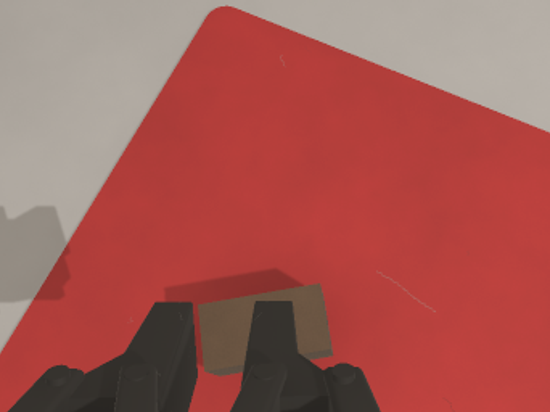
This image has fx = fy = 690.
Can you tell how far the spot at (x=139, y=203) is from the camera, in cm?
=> Looks like 39.0 cm.
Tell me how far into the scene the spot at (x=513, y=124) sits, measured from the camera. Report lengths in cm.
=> Estimated at 37.8 cm.
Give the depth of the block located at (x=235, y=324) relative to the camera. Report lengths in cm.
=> The camera is 32.6 cm from the block located at (x=235, y=324).
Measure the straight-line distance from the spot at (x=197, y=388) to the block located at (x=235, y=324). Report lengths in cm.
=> 5.3 cm
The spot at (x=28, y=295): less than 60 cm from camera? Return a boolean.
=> True
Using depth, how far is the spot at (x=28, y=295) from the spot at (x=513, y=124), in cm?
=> About 28.0 cm.
